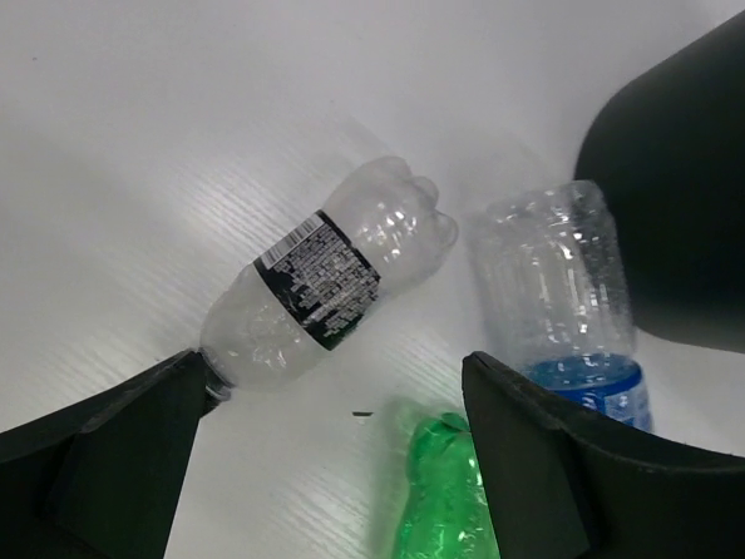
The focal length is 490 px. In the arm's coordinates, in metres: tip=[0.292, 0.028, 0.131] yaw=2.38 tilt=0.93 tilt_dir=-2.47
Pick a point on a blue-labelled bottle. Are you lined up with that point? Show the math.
Blue-labelled bottle: pixel (556, 310)
Spot straight below the gripper: (312, 348)
Offset right in the picture ~ 0.122 m
Offset up in the picture ~ 0.015 m
Picture right, in the arm's axes = (cos(yaw), sin(yaw)) = (cos(2.38), sin(2.38)) = (-0.724, 0.690)
Picture up, in the arm's axes = (-sin(yaw), cos(yaw)) = (-0.690, -0.724)
Move = offset right * picture right + offset up * picture up = 0.122 * (-0.724, 0.690) + 0.015 * (-0.690, -0.724) = (-0.099, 0.073) m
Target = tip + move = (0.292, 0.028) + (-0.099, 0.073) = (0.193, 0.101) m
Distance to move = sqrt((-0.099)**2 + 0.073**2) = 0.123 m
Lined up (within 0.02 m)? 0.123 >= 0.02, so no
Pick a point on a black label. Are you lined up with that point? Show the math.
Black label: pixel (319, 276)
Spot straight below the gripper: (312, 348)
Offset right in the picture ~ 0.003 m
Offset up in the picture ~ 0.030 m
Picture right, in the arm's axes = (cos(yaw), sin(yaw)) = (cos(2.38), sin(2.38)) = (-0.724, 0.690)
Picture up, in the arm's axes = (-sin(yaw), cos(yaw)) = (-0.690, -0.724)
Move = offset right * picture right + offset up * picture up = 0.003 * (-0.724, 0.690) + 0.030 * (-0.690, -0.724) = (-0.023, -0.020) m
Target = tip + move = (0.292, 0.028) + (-0.023, -0.020) = (0.269, 0.008) m
Distance to move = sqrt((-0.023)**2 + (-0.020)**2) = 0.030 m
Lined up (within 0.02 m)? 0.030 >= 0.02, so no
